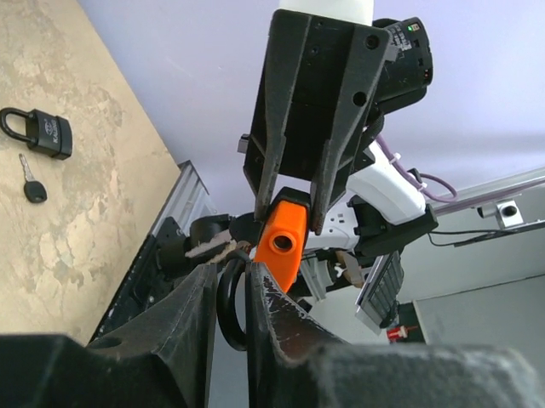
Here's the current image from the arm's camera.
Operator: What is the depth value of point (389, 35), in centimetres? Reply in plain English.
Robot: In camera coordinates, point (389, 35) has a depth of 20.9 centimeters.
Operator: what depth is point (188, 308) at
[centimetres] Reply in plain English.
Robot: Point (188, 308) is at a depth of 9.2 centimeters.
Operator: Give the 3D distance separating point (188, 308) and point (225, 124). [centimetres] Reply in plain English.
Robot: In the real scene, point (188, 308) and point (225, 124) are separated by 72.9 centimeters, point to point.
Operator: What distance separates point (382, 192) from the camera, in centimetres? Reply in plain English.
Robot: Point (382, 192) sits 46.4 centimeters from the camera.
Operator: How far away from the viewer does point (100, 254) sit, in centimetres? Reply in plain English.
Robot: Point (100, 254) sits 50.1 centimeters from the camera.
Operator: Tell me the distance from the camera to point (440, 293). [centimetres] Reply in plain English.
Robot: In this image, the depth of point (440, 293) is roughly 326.2 centimeters.
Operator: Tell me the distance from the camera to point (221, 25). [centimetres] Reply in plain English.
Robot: The picture puts point (221, 25) at a depth of 67.7 centimeters.
